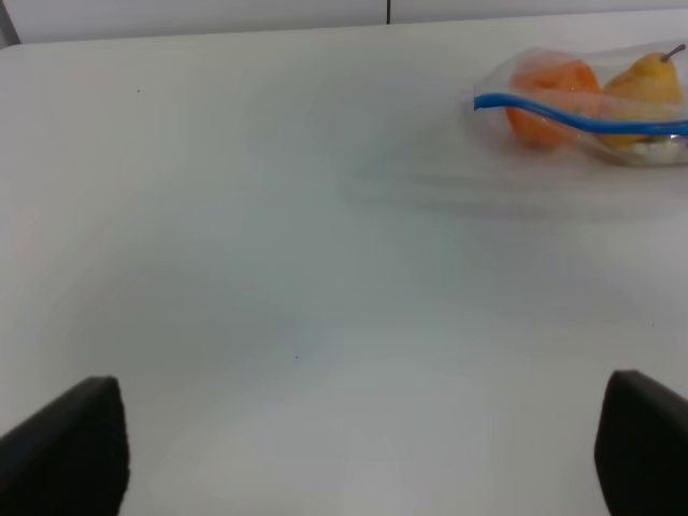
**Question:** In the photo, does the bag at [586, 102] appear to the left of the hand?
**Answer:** no

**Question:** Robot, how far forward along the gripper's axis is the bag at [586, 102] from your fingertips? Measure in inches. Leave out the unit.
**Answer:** 13.4

